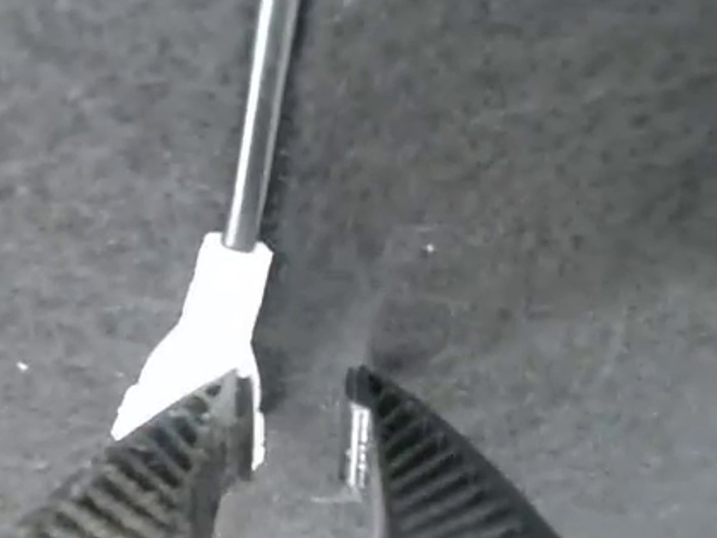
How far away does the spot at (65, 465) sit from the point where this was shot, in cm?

Approx. 14.1 cm

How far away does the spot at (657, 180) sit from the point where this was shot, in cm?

Approx. 11.2 cm

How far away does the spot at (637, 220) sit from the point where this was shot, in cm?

Approx. 11.5 cm

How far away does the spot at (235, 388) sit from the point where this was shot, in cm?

Approx. 11.7 cm

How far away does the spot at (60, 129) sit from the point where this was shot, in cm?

Approx. 10.1 cm

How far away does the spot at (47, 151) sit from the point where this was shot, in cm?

Approx. 10.3 cm

